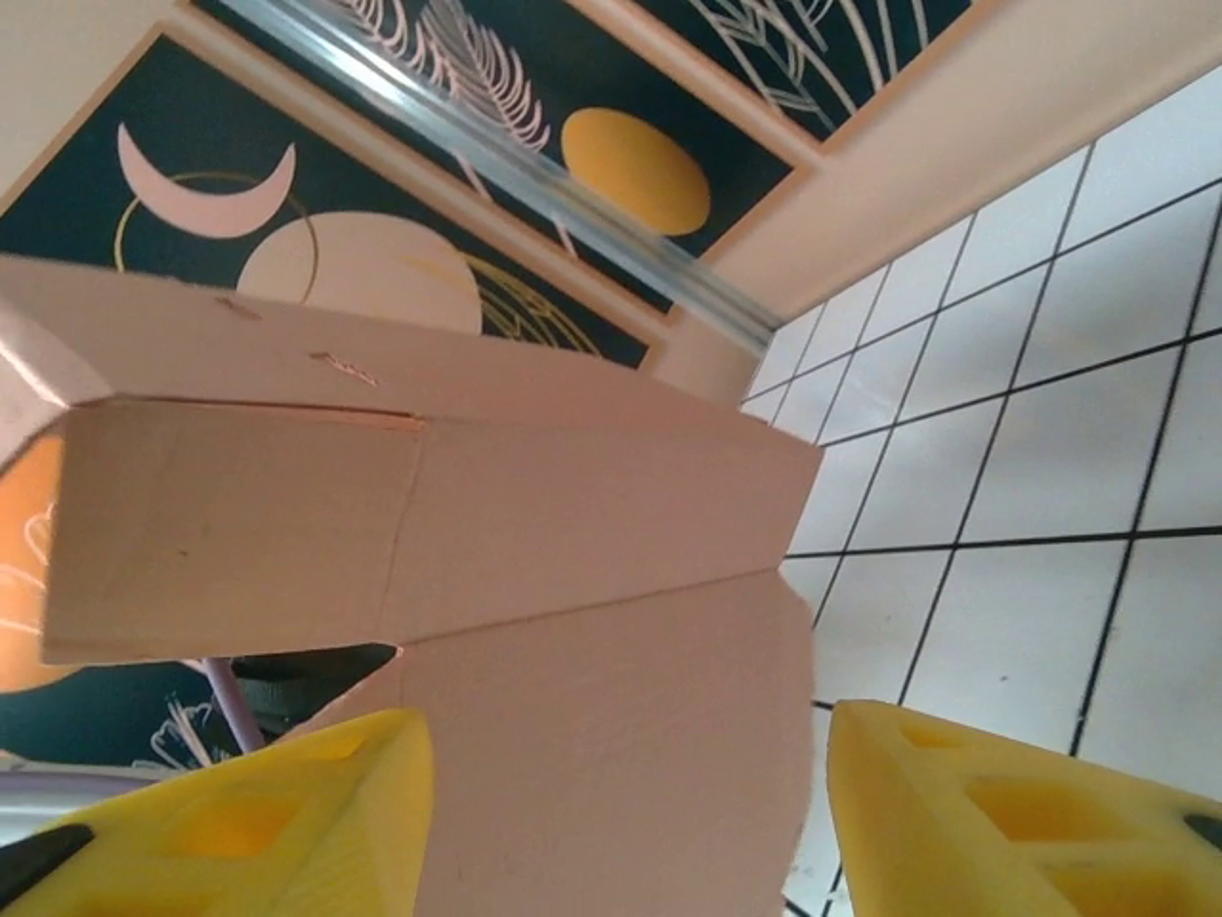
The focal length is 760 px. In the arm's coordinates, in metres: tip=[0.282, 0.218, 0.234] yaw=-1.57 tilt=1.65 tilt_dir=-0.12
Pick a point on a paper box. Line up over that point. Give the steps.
Paper box: pixel (287, 476)
Where the gripper would land: (627, 744)
Gap right in the picture ≈ -0.003 m
Gap up in the picture ≈ 0.021 m
Picture right, in the arm's axes = (cos(yaw), sin(yaw)) = (cos(-1.57), sin(-1.57)) = (0.001, -1.000)
Picture up, in the arm's axes = (-sin(yaw), cos(yaw)) = (1.000, 0.001)
Move = gap right × picture right + gap up × picture up = -0.003 × (0.001, -1.000) + 0.021 × (1.000, 0.001) = (0.021, 0.003) m
New position = tip + move = (0.282, 0.218) + (0.021, 0.003) = (0.303, 0.221) m
Distance to move = √(0.021² + 0.003²) = 0.021 m
Lined up before moving (within 0.02 m)? 0.021 ≥ 0.02, so no
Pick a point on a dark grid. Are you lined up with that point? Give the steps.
Dark grid: pixel (1131, 535)
Where the gripper would land: (627, 744)
Gap right in the picture ≈ 0.067 m
Gap up in the picture ≈ 0.211 m
Picture right, in the arm's axes = (cos(yaw), sin(yaw)) = (cos(-1.57), sin(-1.57)) = (0.001, -1.000)
Picture up, in the arm's axes = (-sin(yaw), cos(yaw)) = (1.000, 0.001)
Move = gap right × picture right + gap up × picture up = 0.067 × (0.001, -1.000) + 0.211 × (1.000, 0.001) = (0.211, -0.067) m
New position = tip + move = (0.282, 0.218) + (0.211, -0.067) = (0.493, 0.151) m
Distance to move = √(0.211² + (-0.067)²) = 0.221 m
Lined up (within 0.02 m)? 0.221 ≥ 0.02, so no
